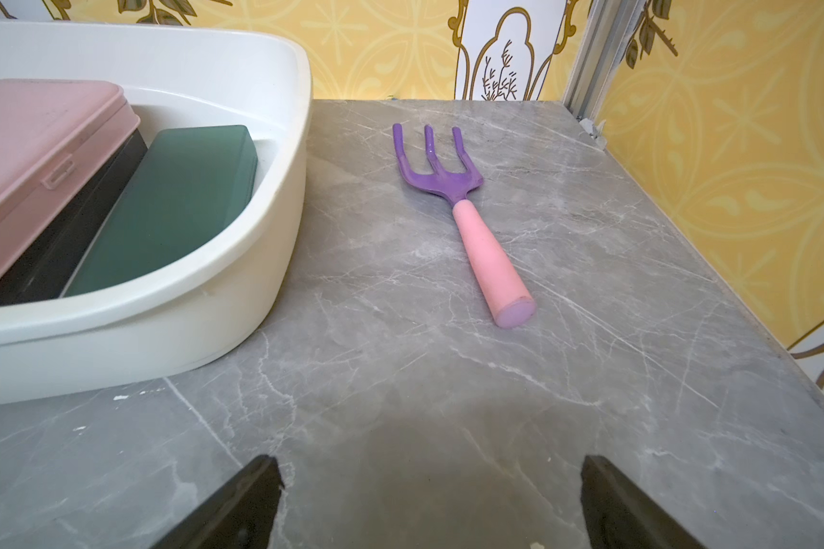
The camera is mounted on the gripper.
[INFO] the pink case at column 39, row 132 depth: 197 millimetres
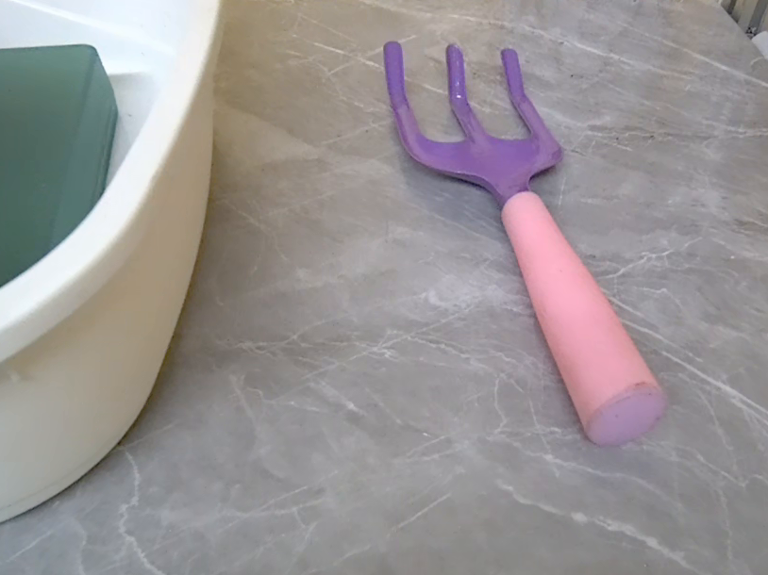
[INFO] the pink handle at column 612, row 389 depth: 191 millimetres
